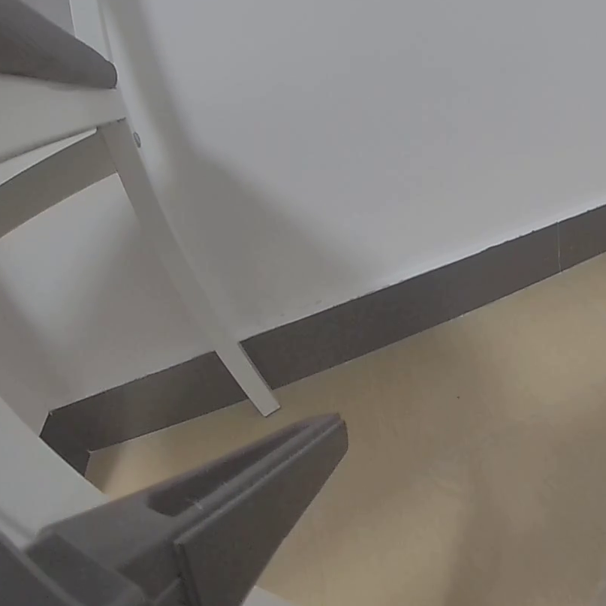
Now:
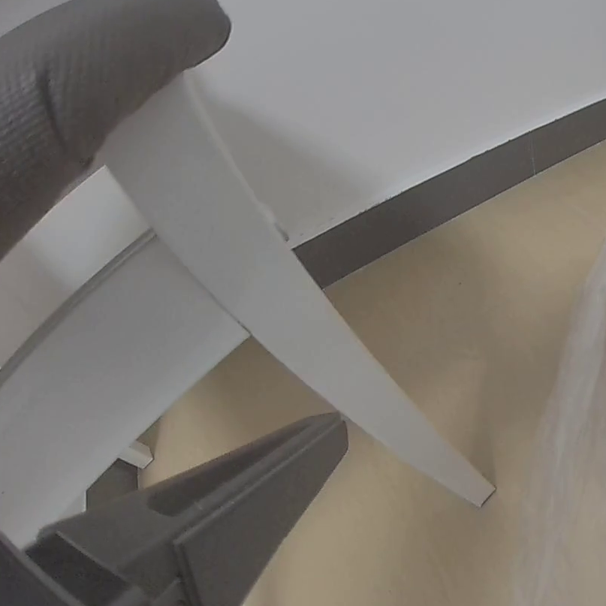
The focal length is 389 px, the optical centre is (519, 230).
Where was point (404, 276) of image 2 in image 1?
[394, 378]
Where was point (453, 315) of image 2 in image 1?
[444, 436]
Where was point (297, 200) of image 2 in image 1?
[280, 276]
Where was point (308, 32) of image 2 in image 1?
[307, 87]
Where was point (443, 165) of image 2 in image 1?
[453, 254]
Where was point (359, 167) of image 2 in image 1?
[354, 247]
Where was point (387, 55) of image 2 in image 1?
[395, 122]
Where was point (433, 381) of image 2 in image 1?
[407, 516]
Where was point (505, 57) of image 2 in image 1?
[532, 136]
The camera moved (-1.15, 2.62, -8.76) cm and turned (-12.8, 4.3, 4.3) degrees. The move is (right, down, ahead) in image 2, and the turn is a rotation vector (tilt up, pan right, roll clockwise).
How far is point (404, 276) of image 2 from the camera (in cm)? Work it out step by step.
Match in image 1: (394, 378)
Lens distortion: too large to triangulate
Estimated depth ≈ 57.8 cm
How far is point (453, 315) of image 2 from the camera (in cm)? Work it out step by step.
Match in image 1: (444, 436)
Lens distortion: too large to triangulate
Estimated depth ≈ 51.8 cm
